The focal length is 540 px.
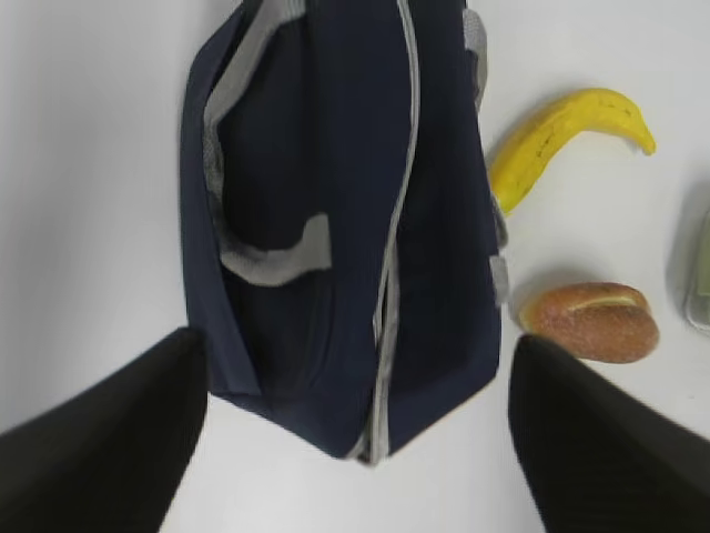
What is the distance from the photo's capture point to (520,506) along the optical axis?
0.456 metres

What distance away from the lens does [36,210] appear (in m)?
0.386

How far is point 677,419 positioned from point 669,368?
4.6cm

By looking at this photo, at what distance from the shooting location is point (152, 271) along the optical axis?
402 mm

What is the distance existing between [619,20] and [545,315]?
11.41 inches

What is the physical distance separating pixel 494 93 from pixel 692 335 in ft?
0.950

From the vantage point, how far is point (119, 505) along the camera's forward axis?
79 millimetres

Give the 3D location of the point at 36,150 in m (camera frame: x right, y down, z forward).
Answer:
(-0.225, -0.069, 0.389)

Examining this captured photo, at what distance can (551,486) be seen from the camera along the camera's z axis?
0.329 ft

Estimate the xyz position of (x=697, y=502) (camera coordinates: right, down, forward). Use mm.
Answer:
(38, 28, 61)

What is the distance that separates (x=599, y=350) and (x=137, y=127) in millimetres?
396

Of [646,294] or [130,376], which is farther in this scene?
[646,294]

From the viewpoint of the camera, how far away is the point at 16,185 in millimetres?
384

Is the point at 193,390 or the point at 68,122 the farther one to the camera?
the point at 68,122

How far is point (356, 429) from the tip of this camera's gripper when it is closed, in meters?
0.088

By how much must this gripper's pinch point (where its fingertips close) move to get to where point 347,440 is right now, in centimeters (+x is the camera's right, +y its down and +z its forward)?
(-0.5, 4.0, 8.3)

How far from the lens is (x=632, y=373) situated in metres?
0.493

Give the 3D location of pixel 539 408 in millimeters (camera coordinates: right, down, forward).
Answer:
(35, 31, 105)

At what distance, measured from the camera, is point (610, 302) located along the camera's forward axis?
1.440 ft

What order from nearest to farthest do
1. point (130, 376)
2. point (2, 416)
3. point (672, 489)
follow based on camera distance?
point (672, 489), point (130, 376), point (2, 416)

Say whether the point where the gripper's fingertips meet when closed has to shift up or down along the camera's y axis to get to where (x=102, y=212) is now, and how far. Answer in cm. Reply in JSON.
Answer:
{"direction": "up", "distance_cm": 5.7}

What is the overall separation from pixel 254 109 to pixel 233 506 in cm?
29.4

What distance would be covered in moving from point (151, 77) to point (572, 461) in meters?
0.404

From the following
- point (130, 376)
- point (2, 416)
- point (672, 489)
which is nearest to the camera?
point (672, 489)

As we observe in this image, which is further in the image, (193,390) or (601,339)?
(601,339)

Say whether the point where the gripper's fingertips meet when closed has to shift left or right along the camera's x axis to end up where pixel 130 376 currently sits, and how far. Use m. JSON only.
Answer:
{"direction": "left", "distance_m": 0.040}

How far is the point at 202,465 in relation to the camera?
0.401 meters
